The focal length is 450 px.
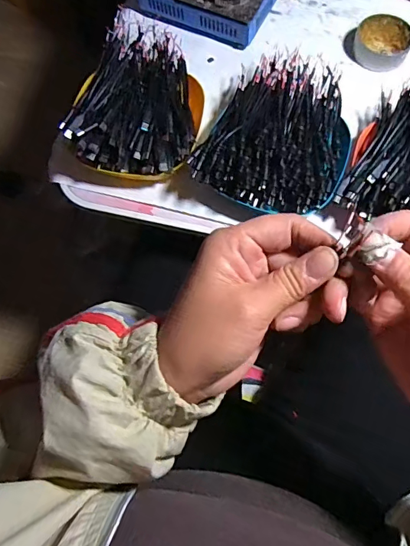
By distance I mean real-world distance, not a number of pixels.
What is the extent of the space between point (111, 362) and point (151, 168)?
8.97 inches

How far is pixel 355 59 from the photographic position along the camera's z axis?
1.630 ft

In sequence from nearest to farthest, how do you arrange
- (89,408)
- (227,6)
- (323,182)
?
(89,408)
(323,182)
(227,6)

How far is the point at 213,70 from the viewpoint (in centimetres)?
49.8

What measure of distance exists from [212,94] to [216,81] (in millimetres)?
19

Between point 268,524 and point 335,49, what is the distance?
0.482 meters

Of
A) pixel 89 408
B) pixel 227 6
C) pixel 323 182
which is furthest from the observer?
pixel 227 6

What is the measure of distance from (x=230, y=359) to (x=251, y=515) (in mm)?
111

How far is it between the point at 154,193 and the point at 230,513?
0.971ft

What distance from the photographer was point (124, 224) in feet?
2.229

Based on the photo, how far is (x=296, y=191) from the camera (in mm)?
407

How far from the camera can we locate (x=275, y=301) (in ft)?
0.803

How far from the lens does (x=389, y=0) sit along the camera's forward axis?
51.7 centimetres

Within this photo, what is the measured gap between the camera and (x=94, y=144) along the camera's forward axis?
16.72 inches

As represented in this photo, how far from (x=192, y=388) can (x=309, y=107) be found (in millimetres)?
312

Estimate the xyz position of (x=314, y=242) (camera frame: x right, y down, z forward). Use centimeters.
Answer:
(6.2, -1.8, 25.0)

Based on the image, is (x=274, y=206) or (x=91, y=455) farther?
(x=274, y=206)

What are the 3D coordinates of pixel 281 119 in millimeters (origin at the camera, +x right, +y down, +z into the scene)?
(75, -150, 420)

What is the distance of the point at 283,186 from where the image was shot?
1.323 feet

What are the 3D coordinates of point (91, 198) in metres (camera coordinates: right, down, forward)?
(-0.120, -0.080, 0.474)

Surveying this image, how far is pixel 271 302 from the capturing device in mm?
244

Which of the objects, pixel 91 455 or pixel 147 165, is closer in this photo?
pixel 91 455

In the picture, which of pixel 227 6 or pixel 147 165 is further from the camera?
pixel 227 6
